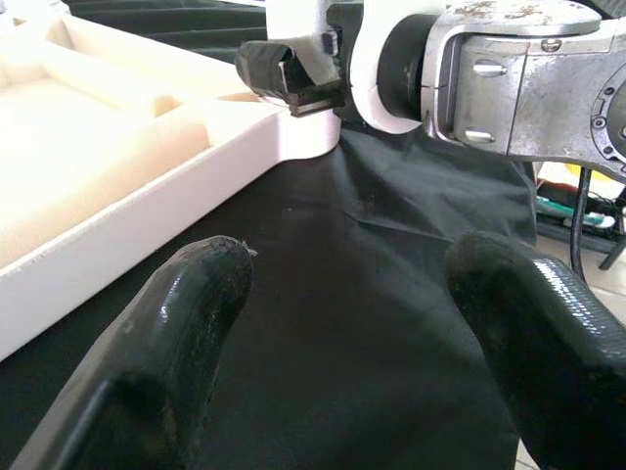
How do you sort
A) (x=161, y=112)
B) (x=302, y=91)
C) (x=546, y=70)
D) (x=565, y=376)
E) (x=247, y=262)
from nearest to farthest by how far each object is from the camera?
(x=565, y=376)
(x=247, y=262)
(x=546, y=70)
(x=302, y=91)
(x=161, y=112)

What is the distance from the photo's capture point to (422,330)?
176 millimetres

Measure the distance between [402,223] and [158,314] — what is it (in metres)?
0.18

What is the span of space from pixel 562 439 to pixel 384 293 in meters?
0.13

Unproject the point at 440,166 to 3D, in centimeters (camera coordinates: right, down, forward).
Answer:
(8.3, -4.4, 26.4)

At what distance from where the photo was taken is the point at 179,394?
6.1 centimetres

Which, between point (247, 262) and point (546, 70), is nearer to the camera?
point (247, 262)

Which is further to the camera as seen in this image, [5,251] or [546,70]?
[5,251]

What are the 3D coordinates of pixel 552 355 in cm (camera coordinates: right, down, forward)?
(3.7, 1.9, 6.2)

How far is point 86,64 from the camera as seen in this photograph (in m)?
0.31

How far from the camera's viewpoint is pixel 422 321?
0.587 ft

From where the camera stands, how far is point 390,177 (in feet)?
0.84

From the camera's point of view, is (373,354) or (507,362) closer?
(507,362)

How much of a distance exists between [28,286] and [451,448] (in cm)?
17.5

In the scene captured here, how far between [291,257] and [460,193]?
0.11 m

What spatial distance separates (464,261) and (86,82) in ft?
1.09

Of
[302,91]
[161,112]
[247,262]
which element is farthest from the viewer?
[161,112]

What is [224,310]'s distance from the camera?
3.24 inches

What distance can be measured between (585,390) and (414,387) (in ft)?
0.35

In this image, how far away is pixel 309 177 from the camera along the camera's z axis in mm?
261

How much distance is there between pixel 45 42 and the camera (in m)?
0.34

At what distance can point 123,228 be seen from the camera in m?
0.18

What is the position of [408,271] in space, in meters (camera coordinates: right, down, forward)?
(0.046, 0.019, 0.200)
